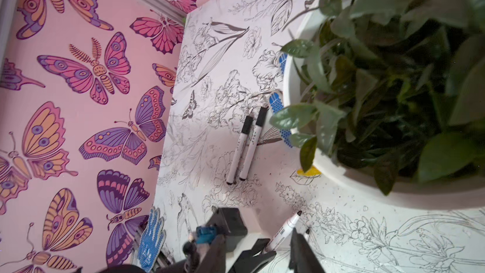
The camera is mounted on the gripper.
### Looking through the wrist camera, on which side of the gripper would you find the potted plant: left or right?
right

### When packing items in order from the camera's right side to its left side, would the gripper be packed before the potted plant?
no

